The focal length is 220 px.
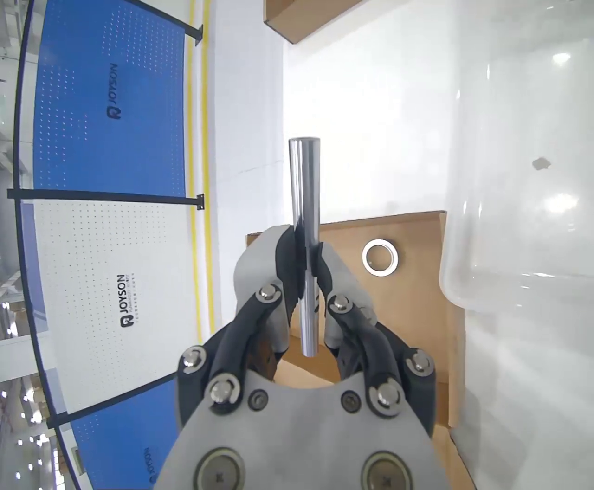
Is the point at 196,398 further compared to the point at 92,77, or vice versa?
the point at 92,77

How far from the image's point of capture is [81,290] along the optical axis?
3.823 feet

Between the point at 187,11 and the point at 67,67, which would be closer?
the point at 67,67

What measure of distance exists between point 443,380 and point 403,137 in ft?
0.947

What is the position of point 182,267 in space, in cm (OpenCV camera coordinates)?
(-70.6, 13.8, 152.3)

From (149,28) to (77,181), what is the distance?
3.645ft

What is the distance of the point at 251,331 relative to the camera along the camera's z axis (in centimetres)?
7.7

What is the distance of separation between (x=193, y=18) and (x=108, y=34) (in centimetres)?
57.1

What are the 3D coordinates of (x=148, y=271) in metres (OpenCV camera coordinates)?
(-0.868, 0.157, 1.395)

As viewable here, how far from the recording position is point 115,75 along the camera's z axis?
1.239 m

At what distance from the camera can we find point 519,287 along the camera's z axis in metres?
0.204

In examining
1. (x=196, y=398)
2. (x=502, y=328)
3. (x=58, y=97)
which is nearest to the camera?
(x=196, y=398)

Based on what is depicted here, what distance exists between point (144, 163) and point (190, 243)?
1.914ft

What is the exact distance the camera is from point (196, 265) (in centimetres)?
159.4

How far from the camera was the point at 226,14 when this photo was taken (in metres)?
1.261

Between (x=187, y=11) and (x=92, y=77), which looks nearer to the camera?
(x=92, y=77)

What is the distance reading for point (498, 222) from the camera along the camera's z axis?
0.208 meters

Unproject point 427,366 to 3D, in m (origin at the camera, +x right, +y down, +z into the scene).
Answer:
(0.045, 0.038, 0.068)

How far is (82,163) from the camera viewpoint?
3.863ft

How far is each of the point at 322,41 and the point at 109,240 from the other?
1461 millimetres

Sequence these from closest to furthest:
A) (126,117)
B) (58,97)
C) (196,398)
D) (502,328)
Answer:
(196,398) → (502,328) → (58,97) → (126,117)

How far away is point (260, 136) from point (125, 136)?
865mm

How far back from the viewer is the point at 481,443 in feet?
0.764
